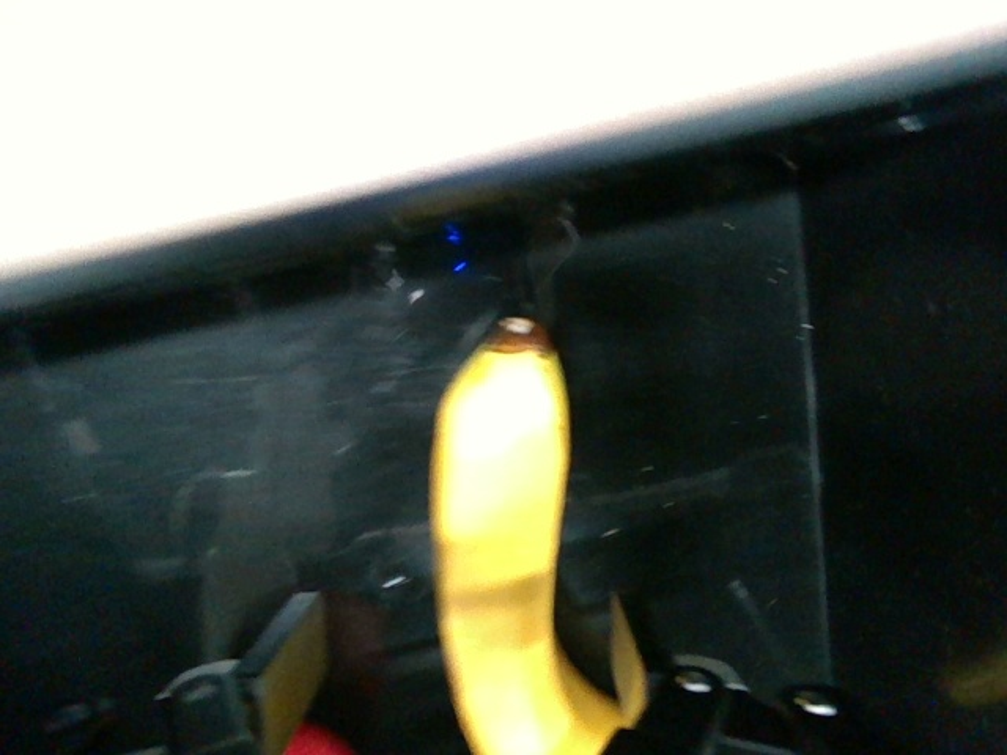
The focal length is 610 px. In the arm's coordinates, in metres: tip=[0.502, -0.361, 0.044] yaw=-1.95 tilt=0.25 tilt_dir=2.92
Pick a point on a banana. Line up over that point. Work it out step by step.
Banana: at (501, 519)
Spot straight below the gripper: (470, 593)
Gap right in the image ≈ 0.009 m
Gap up in the image ≈ 0.023 m
Image right, in the arm's axes = (cos(yaw), sin(yaw)) = (cos(-1.95), sin(-1.95)) = (-0.370, -0.929)
Image up, in the arm's axes = (-sin(yaw), cos(yaw)) = (0.929, -0.370)
Move = gap right · image right + gap up · image up = 0.009 · (-0.370, -0.929) + 0.023 · (0.929, -0.370) = (0.018, -0.017) m
Goal = tip + move = (0.502, -0.361) + (0.018, -0.017) = (0.520, -0.378) m
Distance to move = √(0.018² + (-0.017)²) = 0.025 m
Lined up before the move (within 0.02 m)? 0.025 ≥ 0.02, so no
